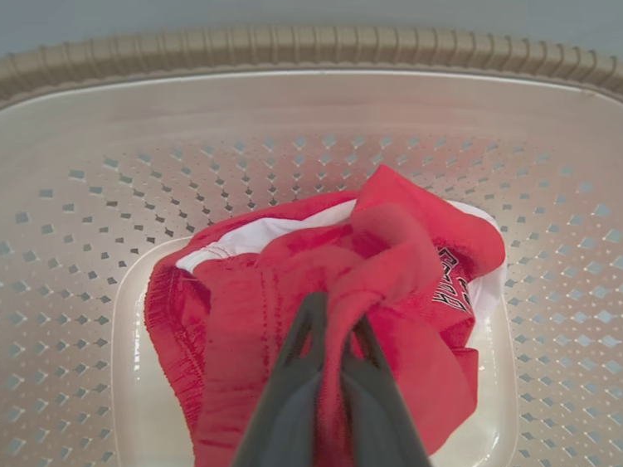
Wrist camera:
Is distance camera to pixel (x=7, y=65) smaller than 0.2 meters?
Yep
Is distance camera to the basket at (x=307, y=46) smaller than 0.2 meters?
Yep
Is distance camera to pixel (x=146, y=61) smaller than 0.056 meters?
Nope
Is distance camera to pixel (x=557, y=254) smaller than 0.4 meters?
Yep
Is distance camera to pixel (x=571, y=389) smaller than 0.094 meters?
Nope
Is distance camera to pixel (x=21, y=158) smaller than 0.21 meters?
Yep
